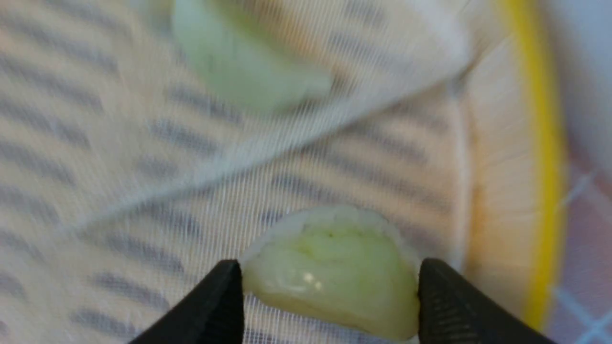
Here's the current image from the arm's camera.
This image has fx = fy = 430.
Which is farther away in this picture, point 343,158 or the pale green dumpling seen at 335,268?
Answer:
Point 343,158.
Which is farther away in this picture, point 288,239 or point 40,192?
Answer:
Point 40,192.
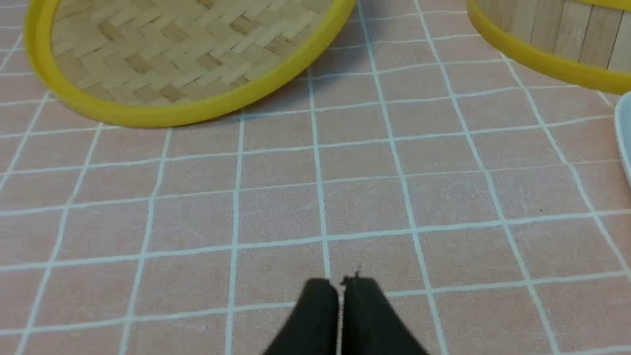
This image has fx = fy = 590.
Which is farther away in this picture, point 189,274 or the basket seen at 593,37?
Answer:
The basket seen at 593,37.
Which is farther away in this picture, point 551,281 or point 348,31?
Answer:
Point 348,31.
